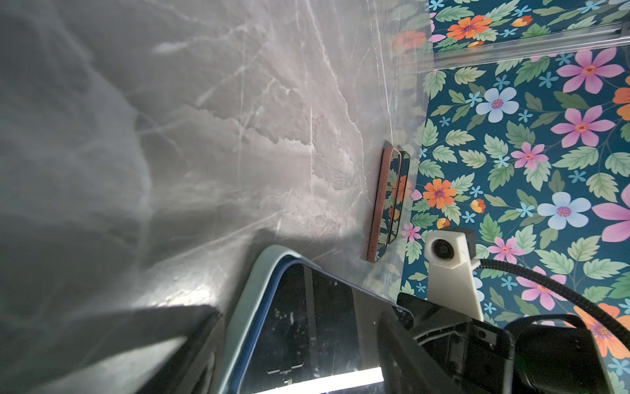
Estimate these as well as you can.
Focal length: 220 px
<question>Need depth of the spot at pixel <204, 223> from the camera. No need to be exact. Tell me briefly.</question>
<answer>Looks like 8 centimetres.</answer>
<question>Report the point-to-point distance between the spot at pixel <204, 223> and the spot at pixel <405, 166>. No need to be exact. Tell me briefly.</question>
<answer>Looks like 38 centimetres.</answer>
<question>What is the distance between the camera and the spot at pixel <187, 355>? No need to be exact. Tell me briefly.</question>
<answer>7 centimetres, roughly.</answer>
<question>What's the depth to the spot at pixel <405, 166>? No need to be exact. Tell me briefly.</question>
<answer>About 38 centimetres from the camera.</answer>
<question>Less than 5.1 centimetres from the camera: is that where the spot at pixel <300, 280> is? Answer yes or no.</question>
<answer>No</answer>
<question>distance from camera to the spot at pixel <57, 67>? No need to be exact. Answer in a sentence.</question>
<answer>It's about 5 centimetres away.</answer>
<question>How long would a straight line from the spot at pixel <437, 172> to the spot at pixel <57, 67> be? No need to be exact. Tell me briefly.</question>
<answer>Close to 80 centimetres.</answer>
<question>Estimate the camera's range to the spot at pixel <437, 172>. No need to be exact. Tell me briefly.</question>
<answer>Depth: 69 centimetres.</answer>
